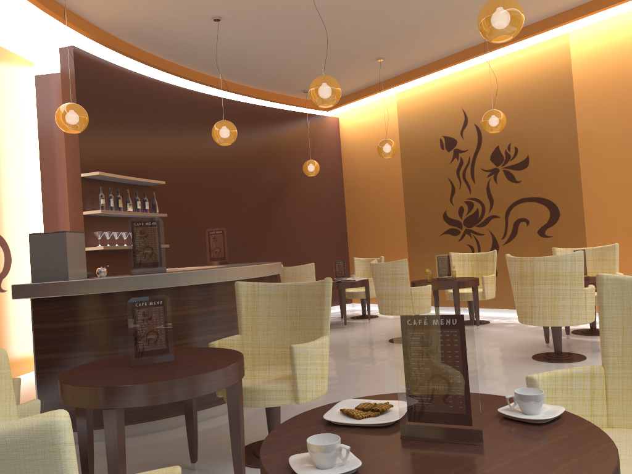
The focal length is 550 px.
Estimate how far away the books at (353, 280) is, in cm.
843.5
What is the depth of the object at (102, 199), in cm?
651.8
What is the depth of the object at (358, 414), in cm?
158.4
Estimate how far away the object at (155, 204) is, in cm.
746.0
